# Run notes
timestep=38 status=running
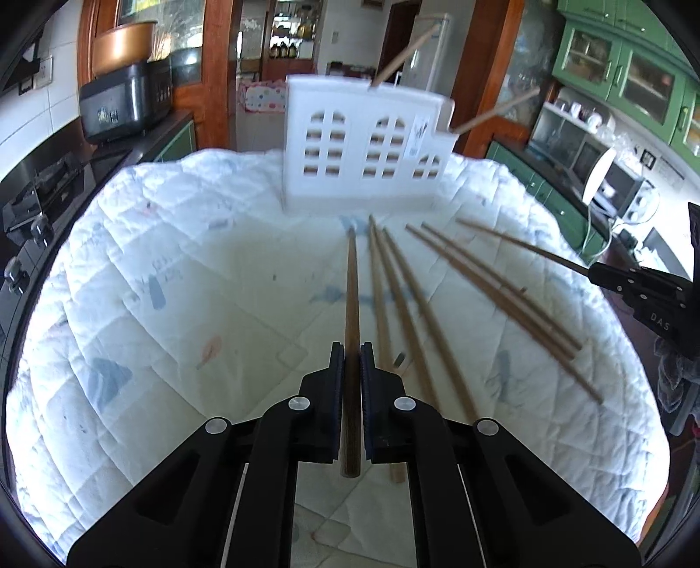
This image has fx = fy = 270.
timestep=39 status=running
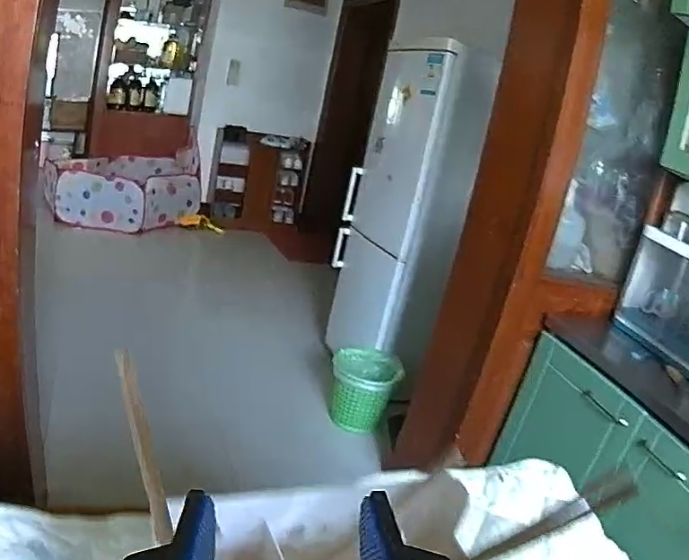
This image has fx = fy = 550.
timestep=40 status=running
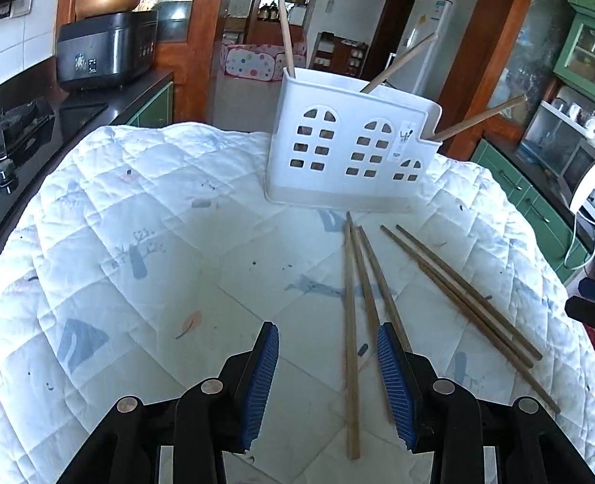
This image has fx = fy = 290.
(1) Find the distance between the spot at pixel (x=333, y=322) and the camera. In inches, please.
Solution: 9.2
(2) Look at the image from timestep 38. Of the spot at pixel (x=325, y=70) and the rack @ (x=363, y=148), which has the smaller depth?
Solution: rack @ (x=363, y=148)
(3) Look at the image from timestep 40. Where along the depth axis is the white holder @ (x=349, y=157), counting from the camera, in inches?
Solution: 11.8
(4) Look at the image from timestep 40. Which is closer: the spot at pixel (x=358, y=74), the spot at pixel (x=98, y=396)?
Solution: spot at pixel (x=98, y=396)
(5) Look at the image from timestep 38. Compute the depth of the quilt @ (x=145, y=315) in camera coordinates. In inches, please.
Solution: 6.8
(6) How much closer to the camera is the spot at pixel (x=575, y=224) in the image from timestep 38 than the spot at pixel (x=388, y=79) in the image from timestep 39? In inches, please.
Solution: 57.0
